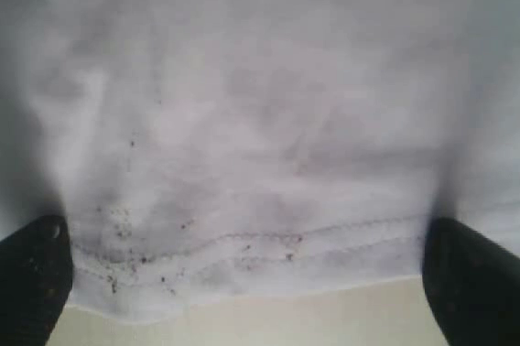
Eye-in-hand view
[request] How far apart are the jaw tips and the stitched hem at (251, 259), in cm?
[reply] about 0.4cm
